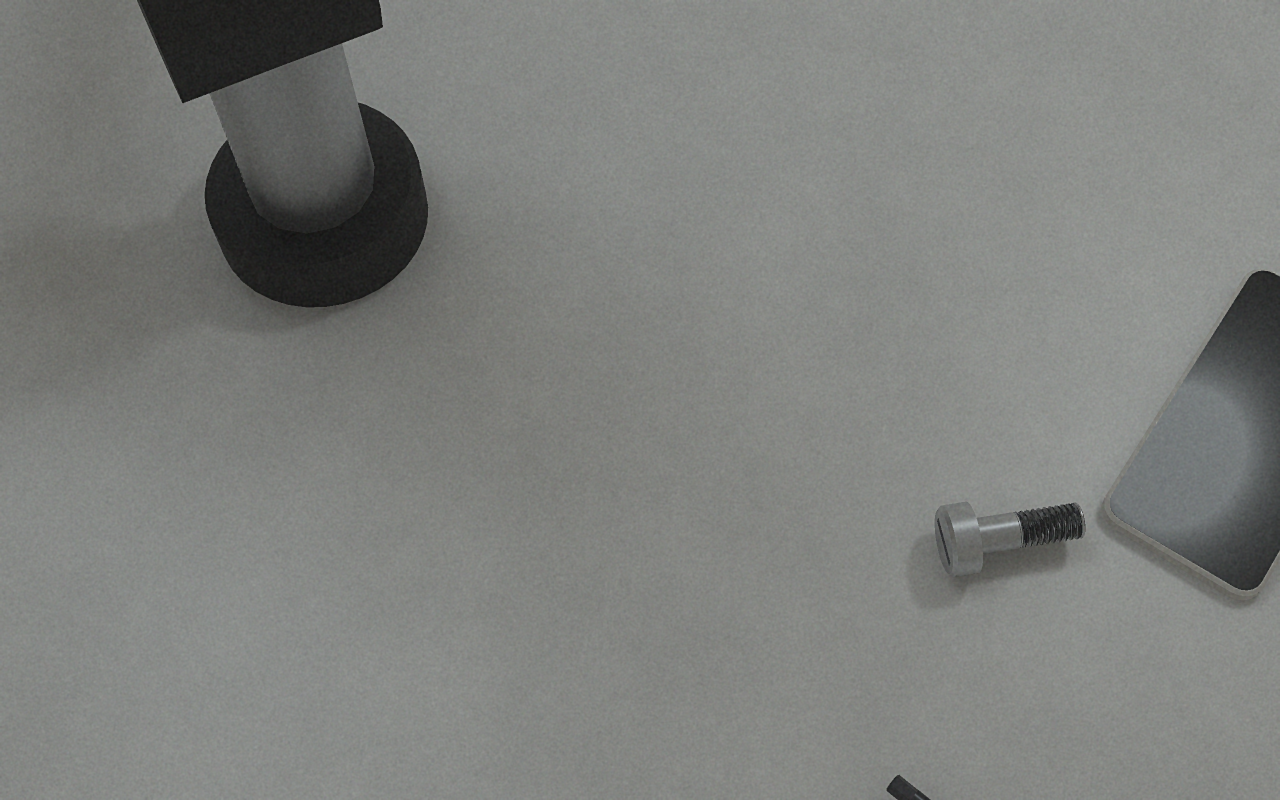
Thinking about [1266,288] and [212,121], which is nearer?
[1266,288]

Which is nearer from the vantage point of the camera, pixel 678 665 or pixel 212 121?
pixel 678 665

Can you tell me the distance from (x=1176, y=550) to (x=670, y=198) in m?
0.282

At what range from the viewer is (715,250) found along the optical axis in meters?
0.789

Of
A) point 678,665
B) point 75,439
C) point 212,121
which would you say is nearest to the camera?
point 678,665

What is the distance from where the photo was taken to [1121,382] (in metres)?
0.755

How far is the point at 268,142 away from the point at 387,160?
0.285 feet

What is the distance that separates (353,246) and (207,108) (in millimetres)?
139

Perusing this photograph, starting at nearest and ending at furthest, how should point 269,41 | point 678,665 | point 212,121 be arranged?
point 269,41, point 678,665, point 212,121

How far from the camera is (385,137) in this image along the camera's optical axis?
0.778 metres

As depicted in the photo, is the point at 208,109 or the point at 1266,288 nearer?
the point at 1266,288

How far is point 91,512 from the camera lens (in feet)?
2.399

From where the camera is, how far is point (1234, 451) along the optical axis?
73.0 centimetres

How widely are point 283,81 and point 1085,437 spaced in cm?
37.6

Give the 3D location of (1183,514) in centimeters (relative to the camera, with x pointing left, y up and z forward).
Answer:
(-23.2, -4.9, 71.6)

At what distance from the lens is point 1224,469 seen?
726mm

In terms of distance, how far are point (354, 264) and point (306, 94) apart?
3.88 inches

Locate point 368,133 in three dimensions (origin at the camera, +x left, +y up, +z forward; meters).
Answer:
(0.126, 0.124, 0.779)

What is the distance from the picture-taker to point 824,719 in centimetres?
68.6

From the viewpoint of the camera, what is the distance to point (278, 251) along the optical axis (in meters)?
0.750

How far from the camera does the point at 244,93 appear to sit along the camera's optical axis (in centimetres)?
66.5

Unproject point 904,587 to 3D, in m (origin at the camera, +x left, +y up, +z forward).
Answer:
(-0.112, -0.080, 0.711)

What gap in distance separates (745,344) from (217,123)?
0.937 ft
